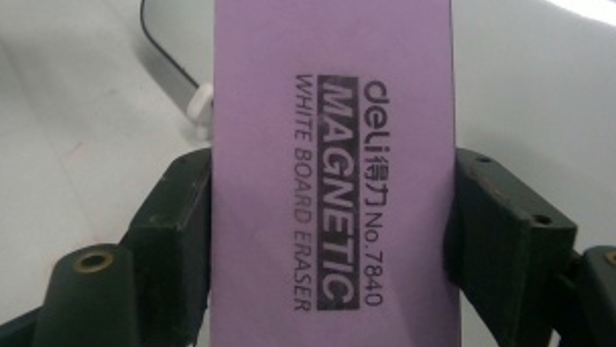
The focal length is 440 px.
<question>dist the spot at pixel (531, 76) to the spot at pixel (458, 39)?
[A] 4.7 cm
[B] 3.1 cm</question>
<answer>B</answer>
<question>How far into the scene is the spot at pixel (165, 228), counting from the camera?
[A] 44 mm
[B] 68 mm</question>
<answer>B</answer>
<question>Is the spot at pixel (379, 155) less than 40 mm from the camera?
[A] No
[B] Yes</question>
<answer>A</answer>
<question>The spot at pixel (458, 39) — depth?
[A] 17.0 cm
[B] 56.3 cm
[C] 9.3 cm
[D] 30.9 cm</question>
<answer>A</answer>
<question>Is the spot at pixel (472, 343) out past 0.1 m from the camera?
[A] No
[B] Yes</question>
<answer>B</answer>
